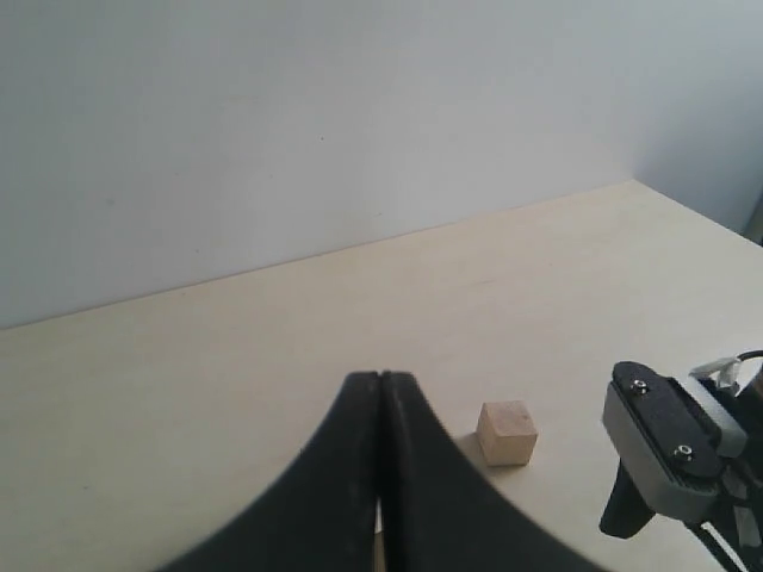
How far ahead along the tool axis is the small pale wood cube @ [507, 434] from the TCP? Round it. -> Approx. 12 inches.
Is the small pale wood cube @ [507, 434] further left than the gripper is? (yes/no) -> No
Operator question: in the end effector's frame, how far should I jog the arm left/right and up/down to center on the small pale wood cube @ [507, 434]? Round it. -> 4 inches to the right and 10 inches down.
